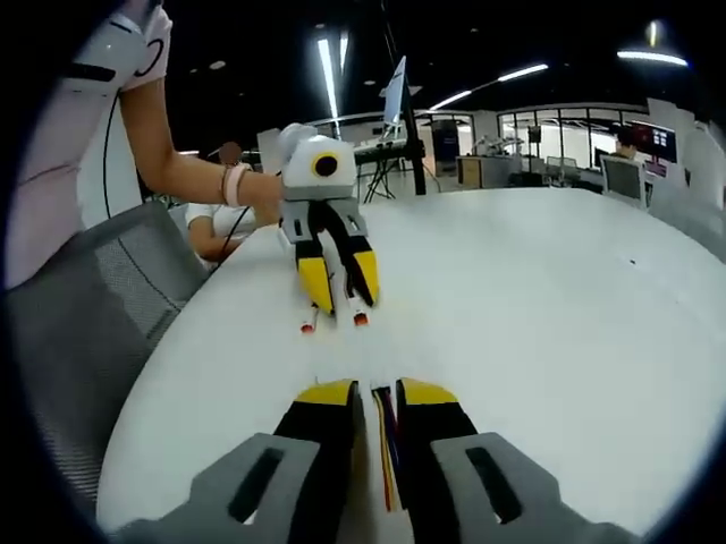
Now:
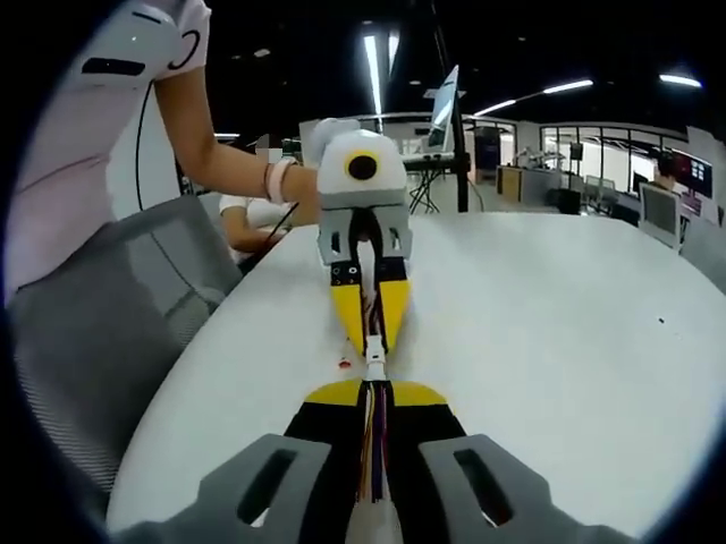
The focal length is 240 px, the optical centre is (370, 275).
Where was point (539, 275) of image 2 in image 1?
[502, 239]
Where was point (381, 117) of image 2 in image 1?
[338, 120]
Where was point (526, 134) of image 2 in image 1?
[484, 123]
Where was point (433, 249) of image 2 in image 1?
[394, 229]
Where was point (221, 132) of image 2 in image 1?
[179, 150]
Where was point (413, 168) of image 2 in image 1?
[367, 159]
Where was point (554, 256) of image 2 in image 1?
[516, 223]
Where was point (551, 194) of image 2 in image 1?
[513, 178]
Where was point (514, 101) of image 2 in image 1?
[469, 92]
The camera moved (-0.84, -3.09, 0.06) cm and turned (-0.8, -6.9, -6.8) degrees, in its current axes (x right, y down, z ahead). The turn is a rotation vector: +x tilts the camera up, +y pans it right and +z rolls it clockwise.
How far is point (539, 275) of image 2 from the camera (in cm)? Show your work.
In image 1: (502, 239)
Lens distortion: too large to triangulate
Depth by eye ≈ 27.5 cm
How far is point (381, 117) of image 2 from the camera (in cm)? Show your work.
In image 1: (338, 120)
Lens distortion: too large to triangulate
Depth by eye ≈ 510.4 cm
